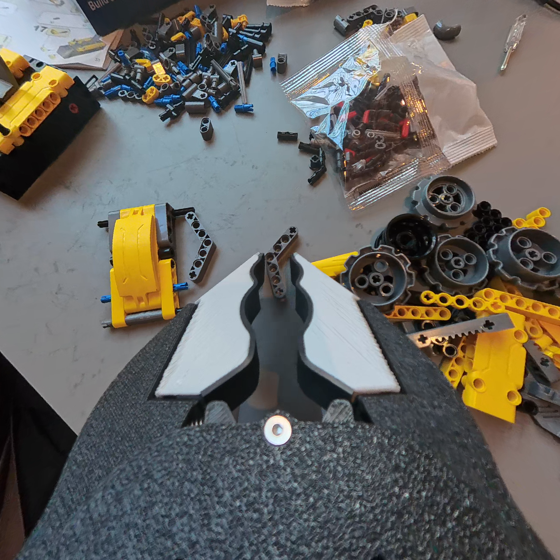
Prompt: Report the depth value at the spot at pixel column 493, row 49.
Response: 20.2 centimetres.

Prompt: How far off is the spot at pixel column 525, row 435 from whoever took this picture?
Response: 12.6 centimetres.

Prompt: which one closer to camera, the spot at pixel column 339, row 294 or the spot at pixel column 112, row 346?
Response: The spot at pixel column 339, row 294.

Prompt: I'd like the distance from the camera to the spot at pixel column 496, row 411.
Response: 11.7 centimetres.

